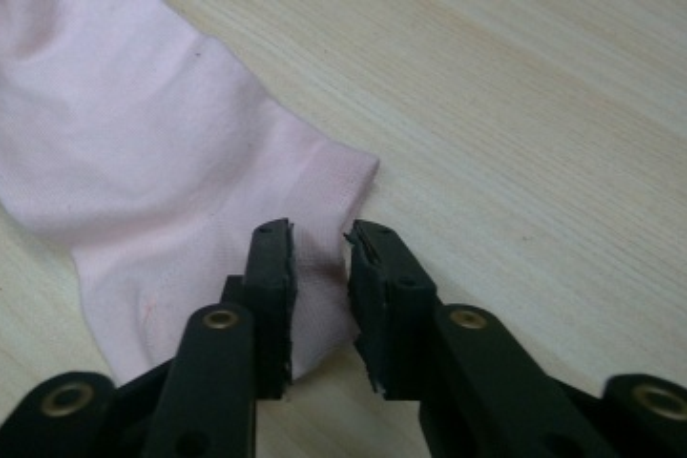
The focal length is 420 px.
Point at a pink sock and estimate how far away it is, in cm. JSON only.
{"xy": [142, 153], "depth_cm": 10.7}
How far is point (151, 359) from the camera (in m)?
0.092
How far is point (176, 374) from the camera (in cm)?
5.6
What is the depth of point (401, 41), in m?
0.141
